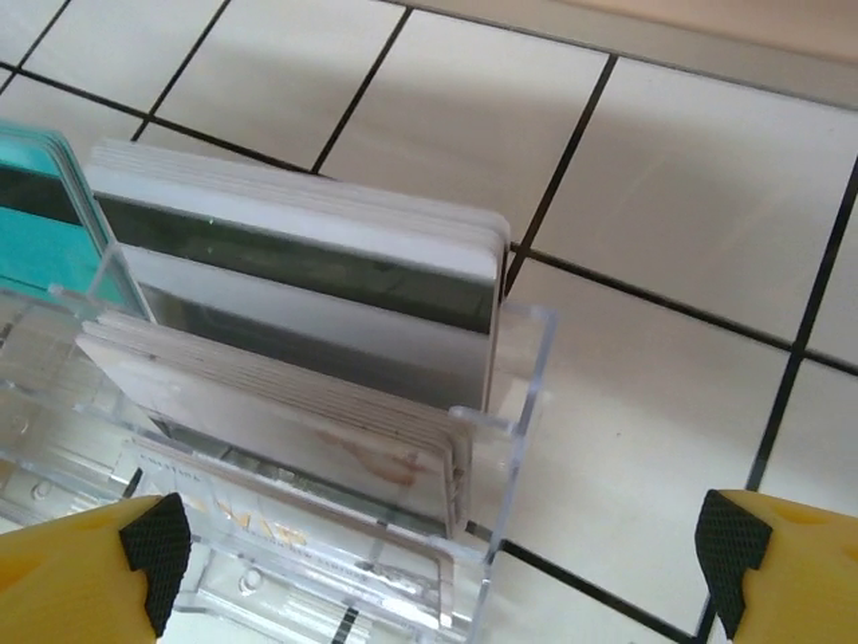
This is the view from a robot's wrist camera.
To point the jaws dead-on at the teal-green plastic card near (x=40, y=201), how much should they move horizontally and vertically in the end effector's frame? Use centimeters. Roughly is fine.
Move the gripper 9cm to the left and 4cm up.

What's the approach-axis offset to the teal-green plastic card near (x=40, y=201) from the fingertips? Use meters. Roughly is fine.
About 0.05m, forward only.

